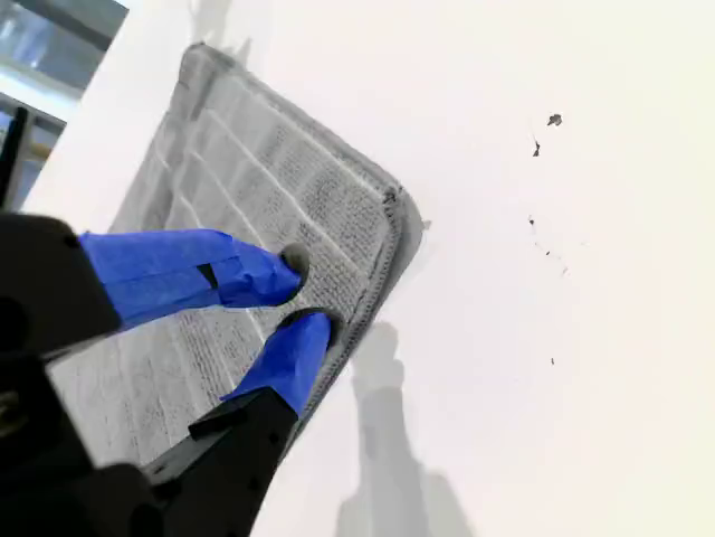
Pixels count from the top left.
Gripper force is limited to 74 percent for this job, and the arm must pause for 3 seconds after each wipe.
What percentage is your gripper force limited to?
The gripper force is limited to 74 percent.
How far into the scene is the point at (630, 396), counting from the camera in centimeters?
About 10.9 centimetres.
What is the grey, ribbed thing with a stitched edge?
A folded cloth or towel
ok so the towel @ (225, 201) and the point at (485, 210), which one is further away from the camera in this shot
The towel @ (225, 201).
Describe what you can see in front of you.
A grey striped cloth lies on a white surface, with your black gripper and its blue-covered fingertips over it near one corner. There are a few small dark marks on the white surface to the right, and shadows fall across it.
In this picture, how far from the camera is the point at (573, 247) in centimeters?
About 12.8 centimetres.
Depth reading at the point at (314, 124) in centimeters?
About 23.7 centimetres.
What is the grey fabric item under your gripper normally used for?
Wiping and drying surfaces
